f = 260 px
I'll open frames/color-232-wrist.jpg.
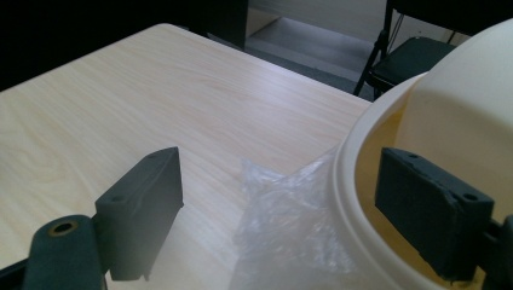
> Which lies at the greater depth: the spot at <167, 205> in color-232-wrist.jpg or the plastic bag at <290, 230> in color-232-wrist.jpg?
the plastic bag at <290, 230> in color-232-wrist.jpg
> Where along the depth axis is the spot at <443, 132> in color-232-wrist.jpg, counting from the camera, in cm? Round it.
12 cm
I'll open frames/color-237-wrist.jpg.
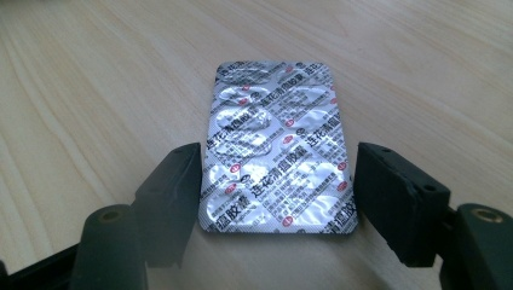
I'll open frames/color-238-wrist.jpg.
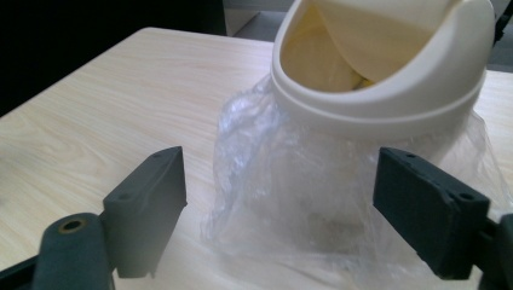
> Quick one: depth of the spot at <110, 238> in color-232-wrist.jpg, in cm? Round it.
6 cm
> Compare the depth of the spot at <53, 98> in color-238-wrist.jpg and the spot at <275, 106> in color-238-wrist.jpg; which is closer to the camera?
the spot at <275, 106> in color-238-wrist.jpg
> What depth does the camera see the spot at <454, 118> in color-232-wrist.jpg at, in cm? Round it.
11 cm
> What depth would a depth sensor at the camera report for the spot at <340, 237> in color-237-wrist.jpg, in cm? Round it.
9 cm
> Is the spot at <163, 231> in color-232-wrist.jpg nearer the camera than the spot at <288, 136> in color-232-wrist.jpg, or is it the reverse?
the spot at <163, 231> in color-232-wrist.jpg
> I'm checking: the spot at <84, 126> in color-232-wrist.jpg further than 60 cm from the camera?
no
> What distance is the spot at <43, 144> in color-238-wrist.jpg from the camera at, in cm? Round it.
39 cm
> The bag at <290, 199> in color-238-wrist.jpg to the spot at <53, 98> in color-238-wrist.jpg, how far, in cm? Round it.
50 cm
